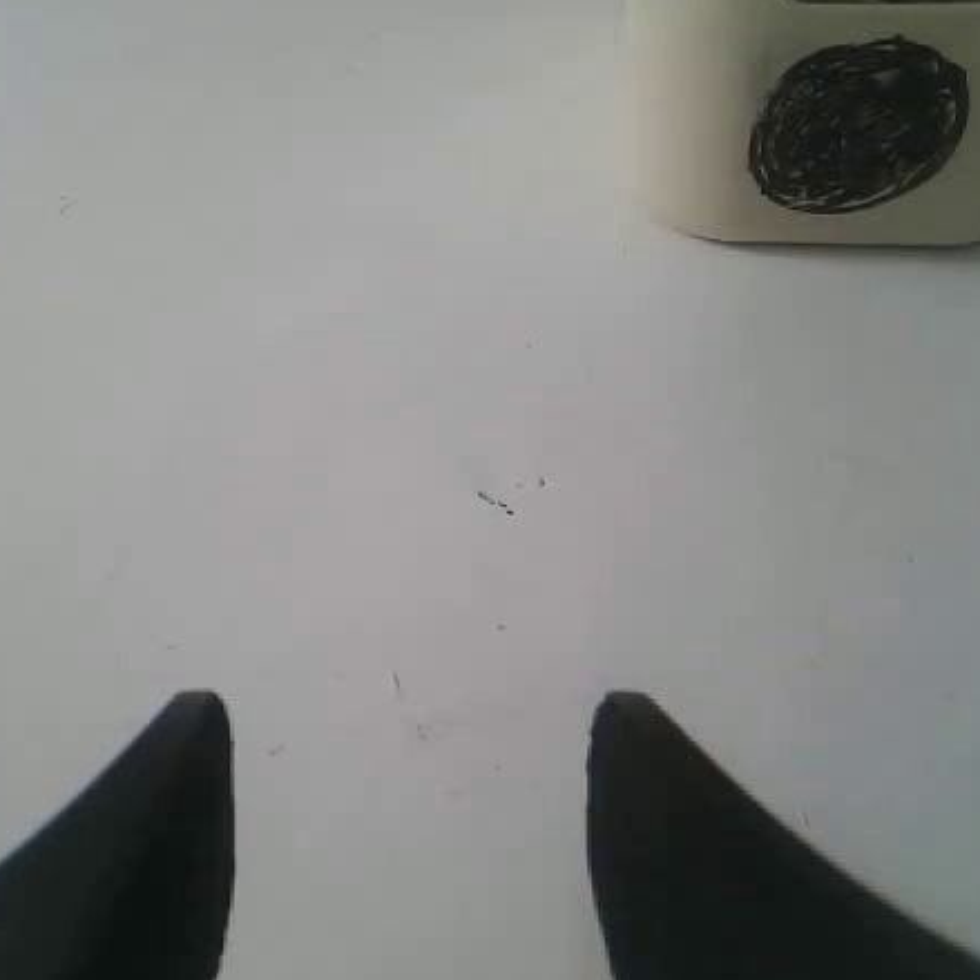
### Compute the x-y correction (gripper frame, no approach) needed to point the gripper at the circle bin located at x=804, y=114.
13.4 cm right / 5.5 cm up

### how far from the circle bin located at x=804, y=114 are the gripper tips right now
32.0 cm

